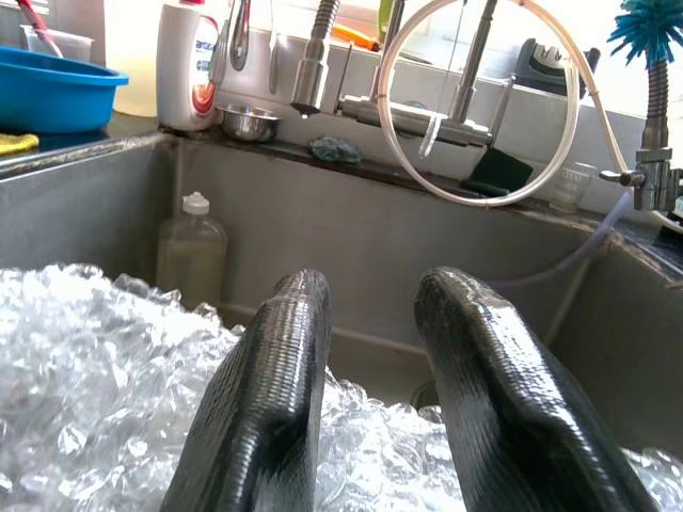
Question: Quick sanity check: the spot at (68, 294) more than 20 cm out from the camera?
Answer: no

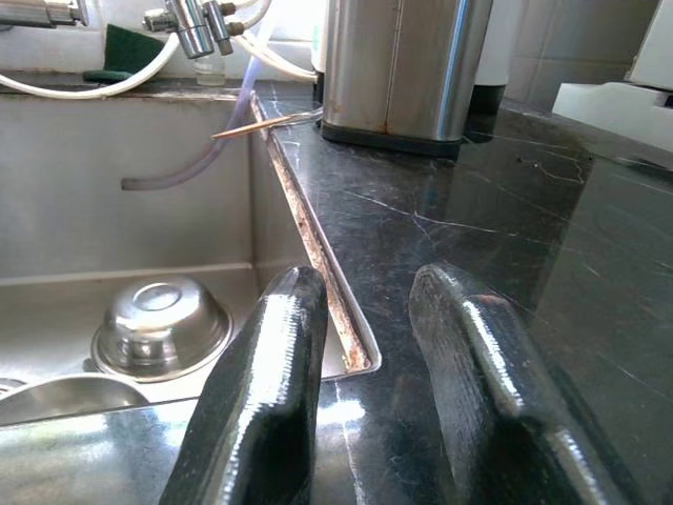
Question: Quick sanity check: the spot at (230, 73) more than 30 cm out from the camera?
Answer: yes

